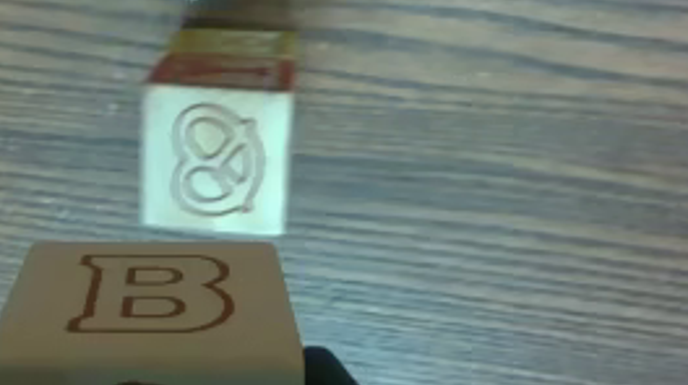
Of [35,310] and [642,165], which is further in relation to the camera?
[642,165]

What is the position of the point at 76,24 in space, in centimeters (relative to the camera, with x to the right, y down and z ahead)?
(-7.1, -4.5, 21.6)

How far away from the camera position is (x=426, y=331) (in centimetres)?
25.3

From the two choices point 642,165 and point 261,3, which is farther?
point 642,165

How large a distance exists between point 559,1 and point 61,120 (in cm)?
13.4

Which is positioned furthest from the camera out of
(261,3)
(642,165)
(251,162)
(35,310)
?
(642,165)

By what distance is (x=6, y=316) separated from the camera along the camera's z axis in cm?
8.4

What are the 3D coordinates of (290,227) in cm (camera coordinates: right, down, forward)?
(-1.6, 0.9, 24.0)

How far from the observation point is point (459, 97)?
0.748 feet

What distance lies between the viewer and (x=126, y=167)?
23.2 cm

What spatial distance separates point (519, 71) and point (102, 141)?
0.11m

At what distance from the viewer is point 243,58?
188 millimetres

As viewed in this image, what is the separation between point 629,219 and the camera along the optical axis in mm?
242

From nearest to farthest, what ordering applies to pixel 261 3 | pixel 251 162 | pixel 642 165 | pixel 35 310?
pixel 35 310, pixel 251 162, pixel 261 3, pixel 642 165

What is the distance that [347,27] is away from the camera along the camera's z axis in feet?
0.72

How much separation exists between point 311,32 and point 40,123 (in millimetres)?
80

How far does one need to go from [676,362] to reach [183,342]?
205 millimetres

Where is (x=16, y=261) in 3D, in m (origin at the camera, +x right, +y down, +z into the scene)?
(-0.096, 0.021, 0.242)

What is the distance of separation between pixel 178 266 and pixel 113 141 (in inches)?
5.43

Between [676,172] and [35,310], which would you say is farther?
[676,172]

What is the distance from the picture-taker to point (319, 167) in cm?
23.4

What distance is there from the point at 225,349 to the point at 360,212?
15.7 centimetres

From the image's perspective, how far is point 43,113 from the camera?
225 mm
